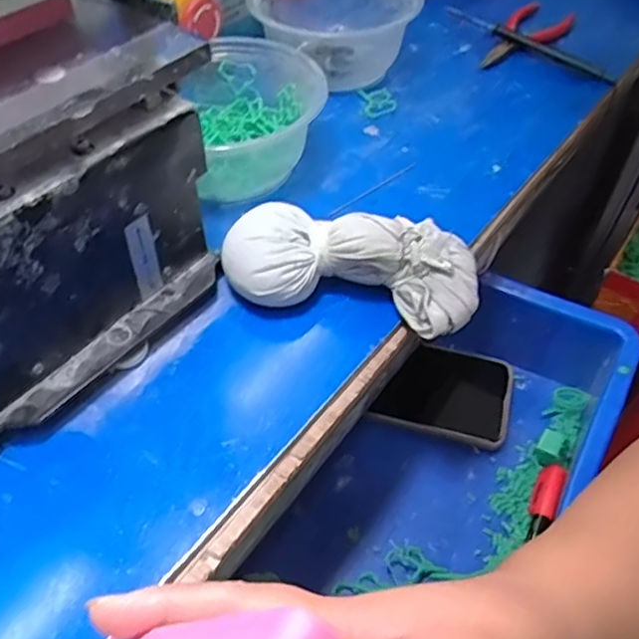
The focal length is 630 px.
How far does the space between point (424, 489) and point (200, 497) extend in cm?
19.7

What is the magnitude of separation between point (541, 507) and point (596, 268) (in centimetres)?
78.9

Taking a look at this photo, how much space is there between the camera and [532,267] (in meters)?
1.097

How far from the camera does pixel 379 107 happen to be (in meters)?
0.496

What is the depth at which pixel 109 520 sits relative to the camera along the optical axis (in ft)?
0.914

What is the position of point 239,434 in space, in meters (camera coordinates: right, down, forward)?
(-0.039, 0.057, 0.309)

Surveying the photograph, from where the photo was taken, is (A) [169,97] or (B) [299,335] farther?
(B) [299,335]

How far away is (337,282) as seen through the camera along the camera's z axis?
0.367m

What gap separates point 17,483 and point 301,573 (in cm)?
18.3

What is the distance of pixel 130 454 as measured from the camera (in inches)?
11.80

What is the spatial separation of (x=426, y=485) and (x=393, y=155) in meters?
0.237

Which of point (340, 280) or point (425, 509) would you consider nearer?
point (340, 280)

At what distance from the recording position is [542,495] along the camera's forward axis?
42.4 cm

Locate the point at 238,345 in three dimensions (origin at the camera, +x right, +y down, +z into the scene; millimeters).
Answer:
(-44, 14, 345)

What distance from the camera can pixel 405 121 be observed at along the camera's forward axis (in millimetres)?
491

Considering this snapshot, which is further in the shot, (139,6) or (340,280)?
(340,280)

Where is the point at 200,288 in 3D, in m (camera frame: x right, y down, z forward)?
(-0.067, -0.018, 0.354)

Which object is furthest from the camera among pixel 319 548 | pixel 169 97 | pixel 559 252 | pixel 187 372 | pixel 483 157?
pixel 559 252

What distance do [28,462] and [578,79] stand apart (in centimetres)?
50.7

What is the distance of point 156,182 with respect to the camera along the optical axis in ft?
1.000

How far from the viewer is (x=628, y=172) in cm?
91.8

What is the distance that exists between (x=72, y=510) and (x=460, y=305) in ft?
0.715

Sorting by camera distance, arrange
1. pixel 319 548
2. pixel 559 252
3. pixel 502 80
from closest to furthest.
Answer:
pixel 319 548 < pixel 502 80 < pixel 559 252
